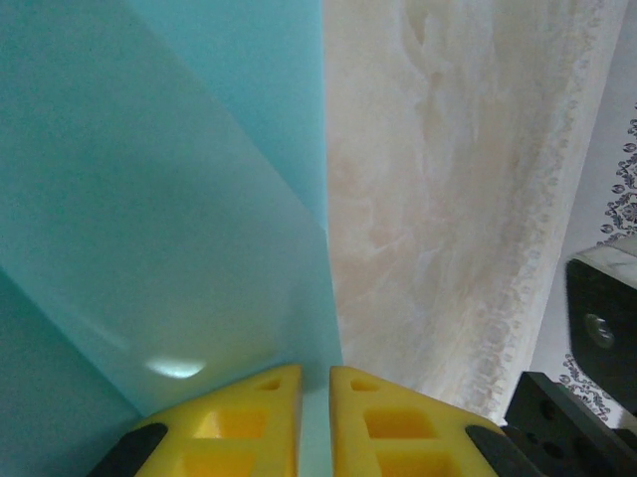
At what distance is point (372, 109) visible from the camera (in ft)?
0.332

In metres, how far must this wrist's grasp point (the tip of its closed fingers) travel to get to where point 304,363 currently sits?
0.007

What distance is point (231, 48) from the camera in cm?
6.2

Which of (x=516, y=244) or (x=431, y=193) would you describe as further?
(x=516, y=244)

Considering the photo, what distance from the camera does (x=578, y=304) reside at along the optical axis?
0.110 meters

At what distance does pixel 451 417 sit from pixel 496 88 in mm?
157

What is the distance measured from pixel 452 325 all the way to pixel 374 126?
136mm

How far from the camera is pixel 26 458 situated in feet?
0.167

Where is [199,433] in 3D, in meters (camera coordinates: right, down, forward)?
(-0.019, 0.032, 0.065)

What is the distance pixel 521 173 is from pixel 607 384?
16.9 cm

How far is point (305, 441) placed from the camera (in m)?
0.099

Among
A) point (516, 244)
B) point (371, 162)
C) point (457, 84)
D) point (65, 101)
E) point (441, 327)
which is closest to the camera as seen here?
point (65, 101)

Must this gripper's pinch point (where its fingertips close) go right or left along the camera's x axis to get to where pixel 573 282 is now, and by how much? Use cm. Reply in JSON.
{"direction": "right", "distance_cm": 7.3}

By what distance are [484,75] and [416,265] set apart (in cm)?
8.4

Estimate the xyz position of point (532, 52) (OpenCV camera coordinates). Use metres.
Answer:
(0.118, -0.102, 0.207)

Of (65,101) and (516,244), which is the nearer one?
(65,101)

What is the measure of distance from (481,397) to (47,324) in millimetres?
334

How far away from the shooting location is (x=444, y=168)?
0.485 ft

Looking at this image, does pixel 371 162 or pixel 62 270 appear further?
pixel 371 162

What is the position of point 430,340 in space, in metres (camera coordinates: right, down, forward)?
(0.055, 0.046, 0.180)

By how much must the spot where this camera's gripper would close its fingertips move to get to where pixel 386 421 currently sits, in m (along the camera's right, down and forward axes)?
(0.013, -0.001, -0.022)

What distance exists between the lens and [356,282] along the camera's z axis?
0.115 m

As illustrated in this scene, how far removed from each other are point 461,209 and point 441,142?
0.144 feet

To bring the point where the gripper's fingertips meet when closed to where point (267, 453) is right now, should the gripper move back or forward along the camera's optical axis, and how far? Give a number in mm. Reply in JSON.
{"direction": "back", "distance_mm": 37}

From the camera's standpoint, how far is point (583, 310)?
109 mm

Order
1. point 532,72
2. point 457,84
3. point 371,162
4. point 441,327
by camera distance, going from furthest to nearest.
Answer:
point 532,72
point 441,327
point 457,84
point 371,162

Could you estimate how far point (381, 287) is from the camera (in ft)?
0.422
